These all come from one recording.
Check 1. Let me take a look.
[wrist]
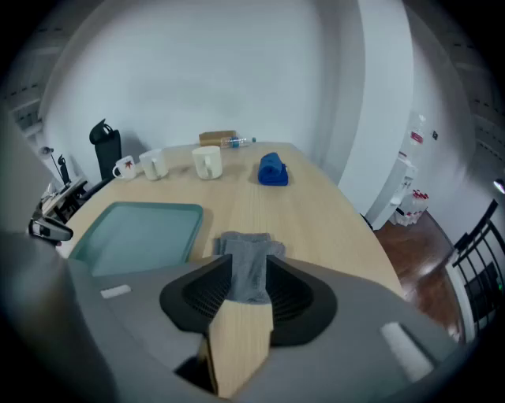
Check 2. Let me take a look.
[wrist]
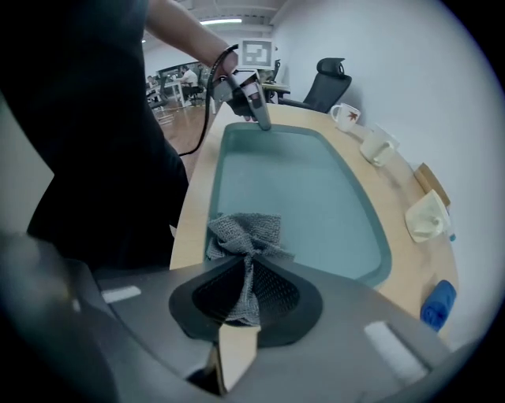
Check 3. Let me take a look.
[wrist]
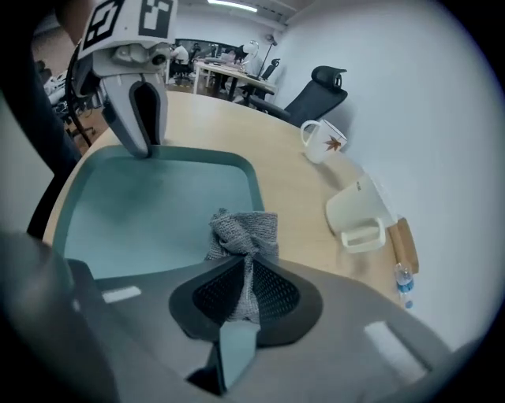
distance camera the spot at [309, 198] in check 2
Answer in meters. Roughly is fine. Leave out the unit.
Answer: 0.16
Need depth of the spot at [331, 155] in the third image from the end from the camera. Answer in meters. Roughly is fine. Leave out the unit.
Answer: 0.76
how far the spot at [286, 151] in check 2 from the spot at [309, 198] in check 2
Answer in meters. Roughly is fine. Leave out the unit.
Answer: 0.11
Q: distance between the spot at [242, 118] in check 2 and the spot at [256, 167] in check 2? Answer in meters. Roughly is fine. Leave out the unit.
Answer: 0.21
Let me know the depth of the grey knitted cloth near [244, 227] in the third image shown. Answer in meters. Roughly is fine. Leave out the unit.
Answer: 0.12
